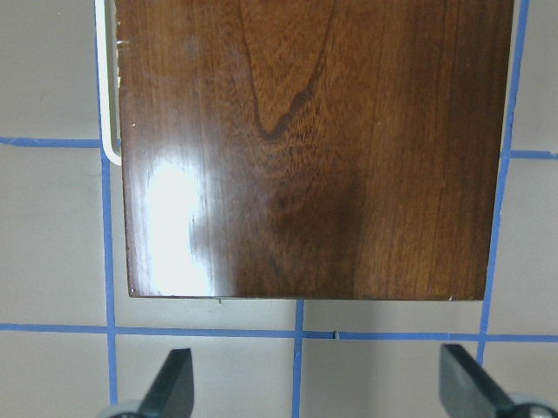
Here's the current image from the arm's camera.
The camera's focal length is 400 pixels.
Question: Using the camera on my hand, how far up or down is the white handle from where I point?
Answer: Just 148 mm up.

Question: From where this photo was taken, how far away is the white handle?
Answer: Maybe 319 mm.

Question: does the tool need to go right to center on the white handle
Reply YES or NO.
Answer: NO.

